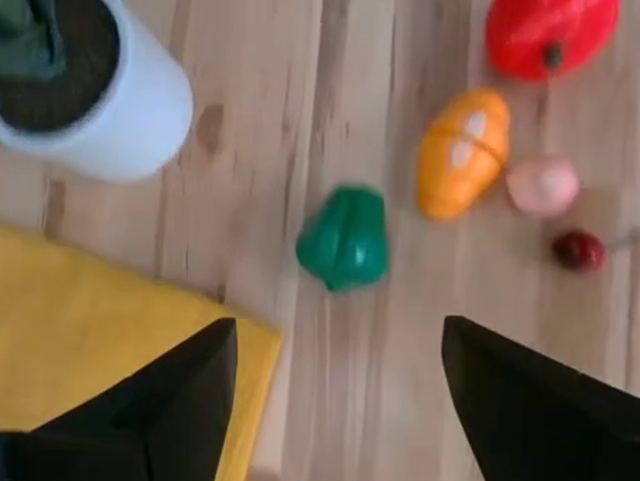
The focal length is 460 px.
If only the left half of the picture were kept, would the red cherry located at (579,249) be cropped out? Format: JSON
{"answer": "yes"}
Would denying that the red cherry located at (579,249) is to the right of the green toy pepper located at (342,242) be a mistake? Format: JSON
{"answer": "yes"}
